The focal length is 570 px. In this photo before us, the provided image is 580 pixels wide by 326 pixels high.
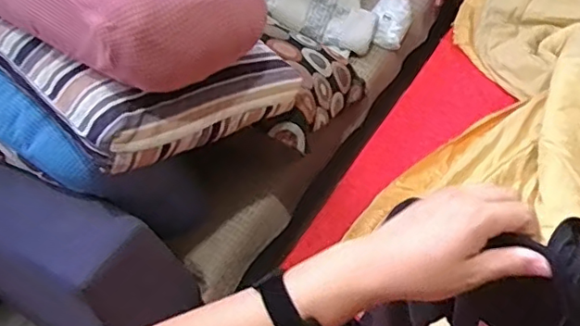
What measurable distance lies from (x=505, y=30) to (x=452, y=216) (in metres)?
1.482

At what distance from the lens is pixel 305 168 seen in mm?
1650

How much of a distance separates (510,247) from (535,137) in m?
1.142

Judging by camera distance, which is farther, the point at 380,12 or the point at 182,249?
the point at 380,12

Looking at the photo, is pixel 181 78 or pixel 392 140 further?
pixel 392 140

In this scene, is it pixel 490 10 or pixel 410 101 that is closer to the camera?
pixel 410 101

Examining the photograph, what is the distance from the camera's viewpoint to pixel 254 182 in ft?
4.794

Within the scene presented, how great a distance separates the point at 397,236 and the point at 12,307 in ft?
5.186

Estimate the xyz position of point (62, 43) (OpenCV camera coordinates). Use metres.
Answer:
(-0.402, -0.214, 1.047)

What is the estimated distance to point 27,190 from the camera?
1178 millimetres

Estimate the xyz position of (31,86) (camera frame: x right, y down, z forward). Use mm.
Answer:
(-475, -144, 1100)

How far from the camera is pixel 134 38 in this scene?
889mm

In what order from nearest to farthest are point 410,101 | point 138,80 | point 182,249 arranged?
point 138,80, point 182,249, point 410,101

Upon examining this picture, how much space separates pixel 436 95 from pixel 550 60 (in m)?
0.342

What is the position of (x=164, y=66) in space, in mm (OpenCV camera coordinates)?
(-205, -161, 959)

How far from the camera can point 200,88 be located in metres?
1.094

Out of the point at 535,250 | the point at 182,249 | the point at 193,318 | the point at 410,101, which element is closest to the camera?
the point at 535,250

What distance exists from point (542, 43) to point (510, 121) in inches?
12.42

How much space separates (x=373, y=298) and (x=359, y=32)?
1.520 m

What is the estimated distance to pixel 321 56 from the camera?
1.538 meters

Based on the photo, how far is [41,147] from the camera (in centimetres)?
110.4

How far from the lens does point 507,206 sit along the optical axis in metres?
0.428

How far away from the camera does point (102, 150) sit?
984 mm
